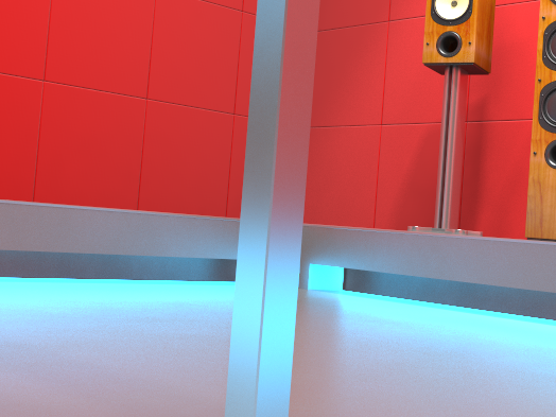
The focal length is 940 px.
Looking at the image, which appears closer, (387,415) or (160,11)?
(387,415)

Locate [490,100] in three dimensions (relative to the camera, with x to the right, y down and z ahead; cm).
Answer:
(91, -46, 400)

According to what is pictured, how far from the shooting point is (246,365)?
496 millimetres

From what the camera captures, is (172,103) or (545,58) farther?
(172,103)

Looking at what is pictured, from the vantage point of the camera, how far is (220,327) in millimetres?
2141

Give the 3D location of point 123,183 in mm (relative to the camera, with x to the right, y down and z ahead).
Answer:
(-671, -112, 4108)

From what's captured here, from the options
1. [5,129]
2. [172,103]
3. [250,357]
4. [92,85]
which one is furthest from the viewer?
[172,103]

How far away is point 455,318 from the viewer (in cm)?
283

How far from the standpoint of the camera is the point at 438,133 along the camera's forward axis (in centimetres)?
420

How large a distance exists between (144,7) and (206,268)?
4.11 feet

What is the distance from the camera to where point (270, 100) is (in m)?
0.50

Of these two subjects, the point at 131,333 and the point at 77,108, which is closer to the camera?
the point at 131,333

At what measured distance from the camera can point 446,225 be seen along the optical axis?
352cm

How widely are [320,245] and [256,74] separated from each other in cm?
310

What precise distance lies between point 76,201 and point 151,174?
385 mm

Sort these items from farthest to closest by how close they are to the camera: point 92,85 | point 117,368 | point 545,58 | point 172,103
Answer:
point 172,103, point 92,85, point 545,58, point 117,368

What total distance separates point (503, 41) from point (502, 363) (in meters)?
2.39

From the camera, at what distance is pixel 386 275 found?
11.8 ft

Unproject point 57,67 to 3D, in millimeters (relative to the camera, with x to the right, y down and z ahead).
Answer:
(-905, -581, 3877)

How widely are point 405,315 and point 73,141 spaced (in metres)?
1.78

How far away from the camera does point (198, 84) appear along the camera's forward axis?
436 cm

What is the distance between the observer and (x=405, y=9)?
4395 mm

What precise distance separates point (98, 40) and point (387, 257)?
1.60 m
